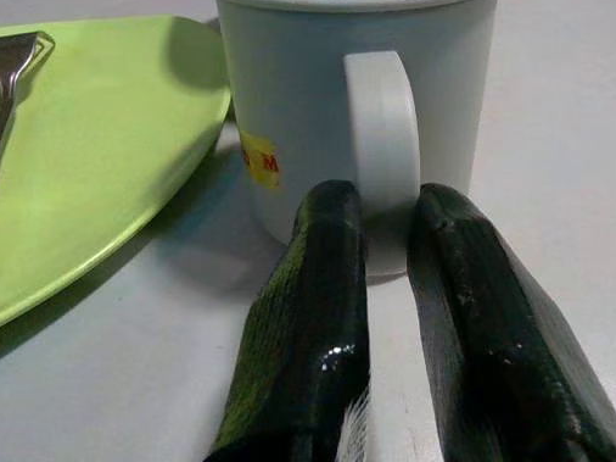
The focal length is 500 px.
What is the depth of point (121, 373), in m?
0.130
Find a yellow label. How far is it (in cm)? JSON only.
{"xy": [258, 151], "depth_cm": 15.0}
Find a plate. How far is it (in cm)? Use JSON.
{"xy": [123, 109], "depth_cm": 22.2}
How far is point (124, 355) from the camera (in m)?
0.134
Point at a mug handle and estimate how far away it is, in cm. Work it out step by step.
Position in the image: (384, 120)
Opposite edges: (353, 151), (418, 145)
Size in the image = √((418 - 353)² + (151 - 145)²) = 65 px
Real size ≈ 1.2 cm
Distance from the camera = focal length × real size / size in the image = 500 × 1.2 / 65 = 9.2 cm
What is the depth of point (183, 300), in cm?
14.7
